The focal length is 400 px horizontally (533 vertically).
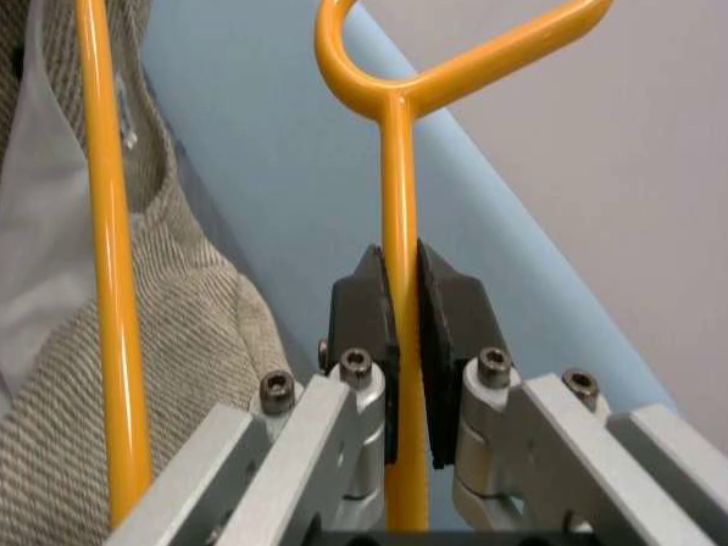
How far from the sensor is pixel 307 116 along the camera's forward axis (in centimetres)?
70.0

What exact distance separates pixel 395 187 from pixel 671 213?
2.094ft

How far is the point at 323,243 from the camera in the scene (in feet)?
2.26

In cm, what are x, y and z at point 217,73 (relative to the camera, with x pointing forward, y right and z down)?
(78.8, -29.2, -29.8)

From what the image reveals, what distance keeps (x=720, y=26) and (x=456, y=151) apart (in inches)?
14.75

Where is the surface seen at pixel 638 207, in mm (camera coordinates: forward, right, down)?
(604, 420, -75)

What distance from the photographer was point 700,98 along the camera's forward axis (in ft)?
1.85

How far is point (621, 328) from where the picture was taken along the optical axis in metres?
0.62

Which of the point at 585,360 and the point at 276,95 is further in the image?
the point at 276,95

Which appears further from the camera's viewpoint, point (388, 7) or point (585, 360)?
point (388, 7)

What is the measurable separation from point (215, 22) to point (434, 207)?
21.19 inches

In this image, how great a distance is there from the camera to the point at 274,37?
73.5 centimetres

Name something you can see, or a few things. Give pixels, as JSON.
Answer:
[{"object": "hanger bar", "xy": [398, 297]}]

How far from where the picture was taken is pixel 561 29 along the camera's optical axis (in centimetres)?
14.0

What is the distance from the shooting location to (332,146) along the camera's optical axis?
0.68 m

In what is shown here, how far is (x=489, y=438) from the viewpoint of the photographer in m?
0.09

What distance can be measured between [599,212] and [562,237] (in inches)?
2.33
